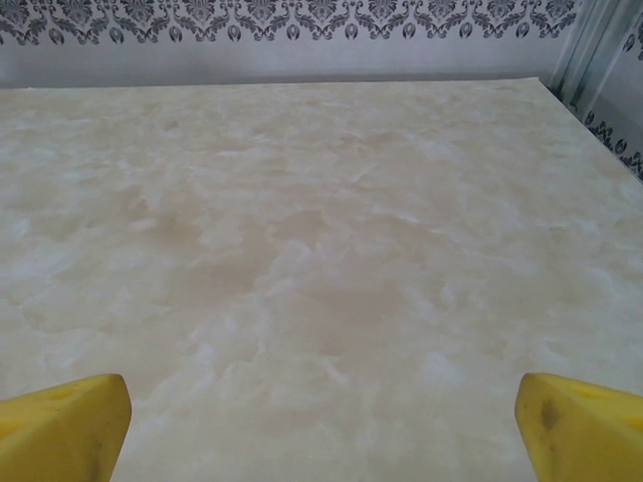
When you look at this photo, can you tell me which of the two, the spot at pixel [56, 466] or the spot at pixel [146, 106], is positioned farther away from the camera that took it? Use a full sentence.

Comparing the spot at pixel [146, 106] and the spot at pixel [56, 466], the more distant object is the spot at pixel [146, 106].

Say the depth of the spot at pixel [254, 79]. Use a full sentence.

The picture puts the spot at pixel [254, 79] at a depth of 43.4 centimeters.

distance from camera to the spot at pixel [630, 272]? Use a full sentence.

From the lens, the spot at pixel [630, 272] is about 23.4 centimeters away.

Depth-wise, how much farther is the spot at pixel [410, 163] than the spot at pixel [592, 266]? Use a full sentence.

The front-to-back separation from the spot at pixel [592, 266] back to the spot at pixel [410, 163] is 7.5 centimeters.

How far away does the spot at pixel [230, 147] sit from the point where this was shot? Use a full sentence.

The distance between the lens and the spot at pixel [230, 147] is 32.7 centimeters.

